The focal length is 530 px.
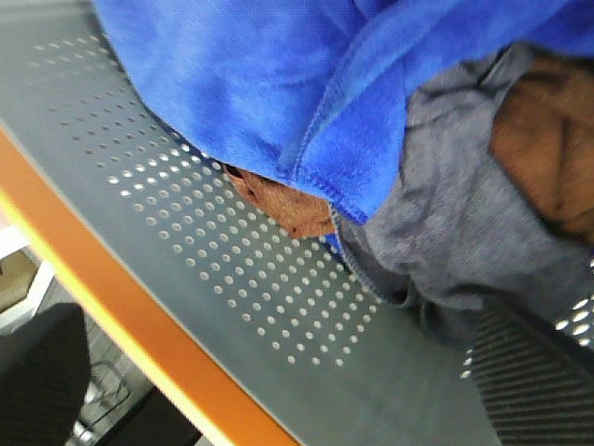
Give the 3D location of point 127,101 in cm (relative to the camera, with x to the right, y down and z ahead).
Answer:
(-10.4, -7.4, 32.0)

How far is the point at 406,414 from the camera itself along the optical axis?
0.874ft

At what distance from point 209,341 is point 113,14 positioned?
7.46 inches

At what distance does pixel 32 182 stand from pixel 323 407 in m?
0.173

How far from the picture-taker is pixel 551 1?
0.761ft

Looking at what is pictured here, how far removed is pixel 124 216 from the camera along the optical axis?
0.265 m

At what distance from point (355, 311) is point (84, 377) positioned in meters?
0.217

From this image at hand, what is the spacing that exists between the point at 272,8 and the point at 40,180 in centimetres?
13.9

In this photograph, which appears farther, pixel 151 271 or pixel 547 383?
pixel 151 271

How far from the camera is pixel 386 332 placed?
0.315 m

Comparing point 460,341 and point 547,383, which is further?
point 460,341

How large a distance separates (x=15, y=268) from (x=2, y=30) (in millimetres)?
1541

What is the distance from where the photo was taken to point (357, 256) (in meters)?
0.333

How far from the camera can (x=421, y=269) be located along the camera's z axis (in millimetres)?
294

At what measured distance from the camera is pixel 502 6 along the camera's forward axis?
0.774 ft

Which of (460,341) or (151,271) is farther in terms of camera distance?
(460,341)

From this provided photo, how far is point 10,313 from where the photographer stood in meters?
1.720

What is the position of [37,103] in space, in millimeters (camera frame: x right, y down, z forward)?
(-139, -64, 278)

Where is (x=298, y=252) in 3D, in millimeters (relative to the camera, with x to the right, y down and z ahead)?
(1, 18, 327)

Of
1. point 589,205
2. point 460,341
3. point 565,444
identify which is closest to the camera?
point 565,444

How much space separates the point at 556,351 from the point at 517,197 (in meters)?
0.185

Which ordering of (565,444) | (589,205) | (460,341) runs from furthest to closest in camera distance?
(460,341) → (589,205) → (565,444)

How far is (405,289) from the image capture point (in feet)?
1.096
